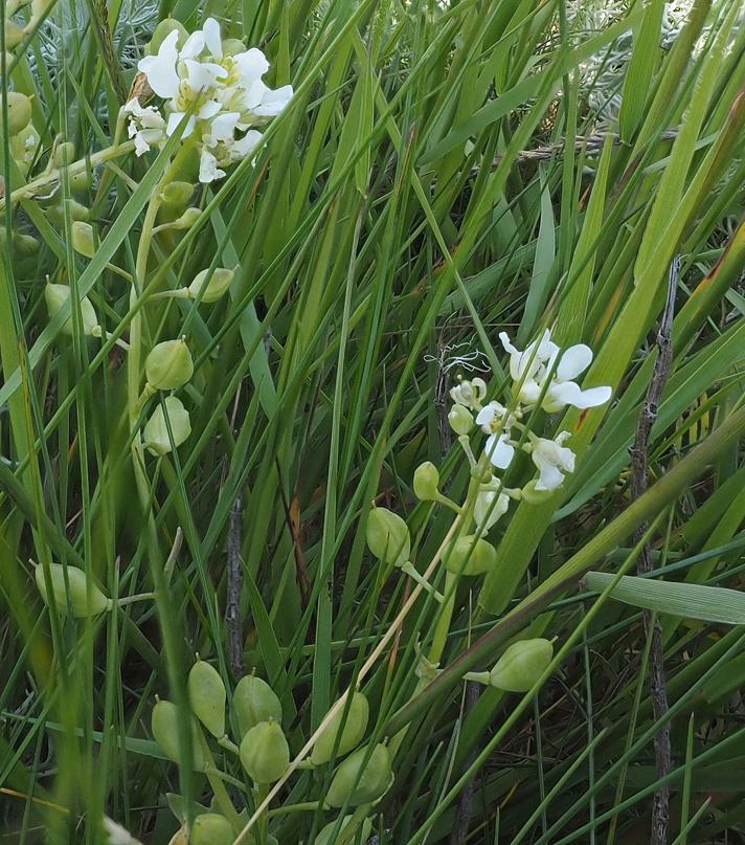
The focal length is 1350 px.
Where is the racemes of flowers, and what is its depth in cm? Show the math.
Position in the image: (206, 97)
Endpoints: (131, 99), (281, 110)
Size in the image = sqrt((281 - 131)^2 + (110 - 99)^2) = 150 px
Physical size: about 2.5 cm
Depth = focal length * physical size / size in the image = 1350 * 2.5 / 150 = 22.5 cm
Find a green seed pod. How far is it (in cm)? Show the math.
Position in the image: (207, 697)
Endpoints: (199, 661), (218, 738)
Size in the image = sqrt((218 - 199)^2 + (738 - 661)^2) = 79 px
Physical size: about 1.2 cm
Depth = focal length * physical size / size in the image = 1350 * 1.2 / 79 = 20.5 cm
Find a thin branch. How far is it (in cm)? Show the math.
Position in the image: (235, 592)
Endpoints: (235, 499), (235, 675)
Size in the image = 675 - 499 = 176 px
Physical size: about 3.0 cm
Depth = focal length * physical size / size in the image = 1350 * 3.0 / 176 = 23.0 cm
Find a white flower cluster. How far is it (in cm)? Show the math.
Position in the image: (500, 423)
Endpoints: (477, 521), (557, 346)
Size in the image = sqrt((557 - 477)^2 + (521 - 346)^2) = 192 px
Physical size: about 3.0 cm
Depth = focal length * physical size / size in the image = 1350 * 3.0 / 192 = 21.1 cm
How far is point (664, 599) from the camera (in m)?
0.209
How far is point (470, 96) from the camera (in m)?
0.310
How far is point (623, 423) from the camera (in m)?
0.257
